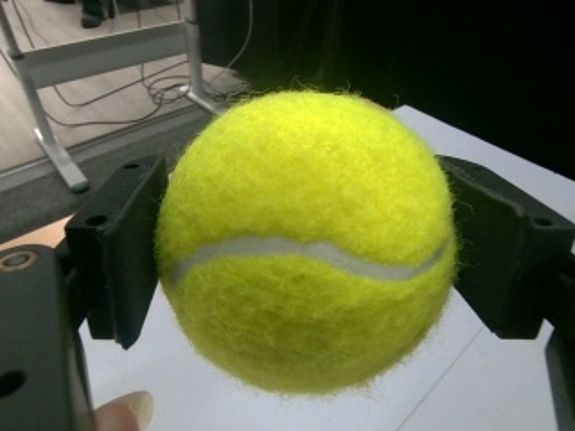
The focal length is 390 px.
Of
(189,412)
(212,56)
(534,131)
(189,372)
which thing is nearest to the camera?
(189,412)

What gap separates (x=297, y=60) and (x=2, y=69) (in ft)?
5.935

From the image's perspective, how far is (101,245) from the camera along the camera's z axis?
0.236ft

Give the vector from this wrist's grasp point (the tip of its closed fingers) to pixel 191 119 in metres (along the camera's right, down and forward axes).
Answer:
(-0.487, -0.480, 1.841)

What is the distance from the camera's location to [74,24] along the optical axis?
2.883 m

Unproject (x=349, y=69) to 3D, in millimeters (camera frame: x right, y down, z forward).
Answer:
(253, -603, 1613)

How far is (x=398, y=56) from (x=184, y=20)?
3.352 ft

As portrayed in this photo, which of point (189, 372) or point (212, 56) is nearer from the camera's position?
point (189, 372)

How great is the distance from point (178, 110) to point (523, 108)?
153.7cm

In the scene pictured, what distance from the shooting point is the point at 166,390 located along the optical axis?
29.3 centimetres

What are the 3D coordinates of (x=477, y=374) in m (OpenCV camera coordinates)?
(0.156, 0.131, 0.325)

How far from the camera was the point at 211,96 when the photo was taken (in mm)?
2100

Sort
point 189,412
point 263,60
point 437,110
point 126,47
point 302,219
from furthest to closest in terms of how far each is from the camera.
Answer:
point 263,60
point 126,47
point 437,110
point 189,412
point 302,219

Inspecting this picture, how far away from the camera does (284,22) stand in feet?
5.659

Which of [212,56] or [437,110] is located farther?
[212,56]

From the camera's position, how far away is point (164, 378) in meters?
0.300

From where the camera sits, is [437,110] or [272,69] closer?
[437,110]

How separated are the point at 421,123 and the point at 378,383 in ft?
1.529

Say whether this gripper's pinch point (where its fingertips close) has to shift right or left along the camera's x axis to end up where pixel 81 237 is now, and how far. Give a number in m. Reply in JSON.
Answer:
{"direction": "left", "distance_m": 0.040}

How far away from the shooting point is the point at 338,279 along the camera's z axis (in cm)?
6.3

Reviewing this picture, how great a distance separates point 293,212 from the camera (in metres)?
0.064

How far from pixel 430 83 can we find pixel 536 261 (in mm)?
1486

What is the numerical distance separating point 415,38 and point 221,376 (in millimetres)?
1400

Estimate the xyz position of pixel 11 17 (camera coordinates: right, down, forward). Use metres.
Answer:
(-2.021, -1.455, 2.756)

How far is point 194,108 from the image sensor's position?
2.036 metres

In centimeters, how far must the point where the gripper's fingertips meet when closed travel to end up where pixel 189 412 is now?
24.2

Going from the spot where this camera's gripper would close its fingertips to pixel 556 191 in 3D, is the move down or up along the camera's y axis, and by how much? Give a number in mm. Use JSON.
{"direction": "up", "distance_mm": 28}
